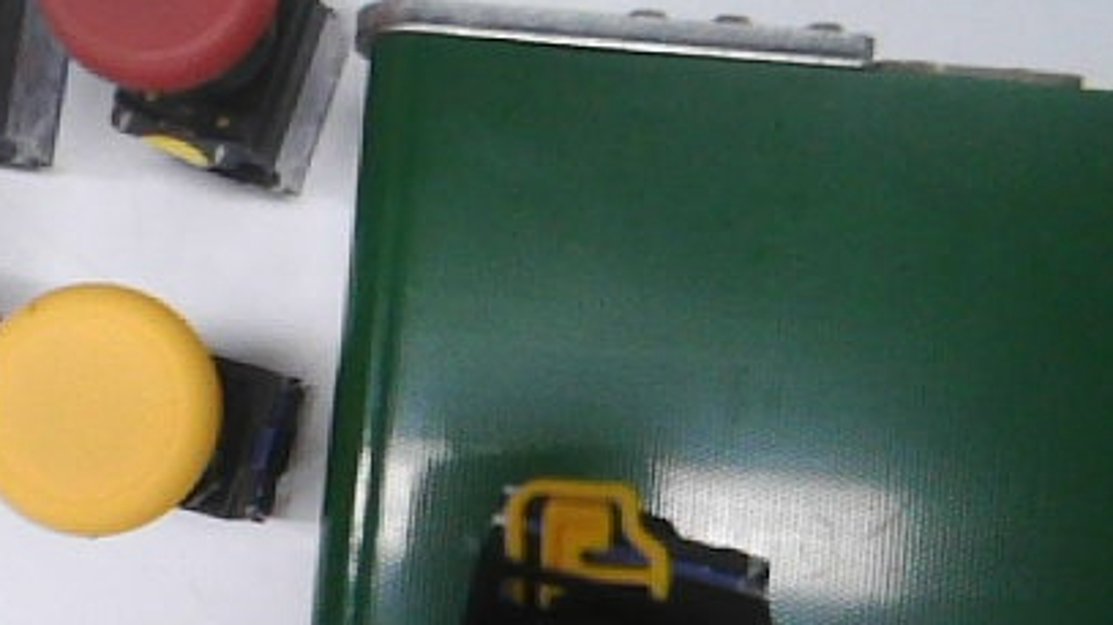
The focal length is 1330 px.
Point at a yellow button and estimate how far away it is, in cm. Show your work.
Position in the image: (94, 380)
Opposite edges: (94, 285), (94, 533)
Span in the image = 533 - 285 = 248 px
Real span ≈ 3.8 cm
Depth = focal length · real span / span in the image = 1330 · 3.8 / 248 = 20.4 cm
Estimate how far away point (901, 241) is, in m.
0.208
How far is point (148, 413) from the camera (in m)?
0.202
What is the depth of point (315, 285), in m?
0.278
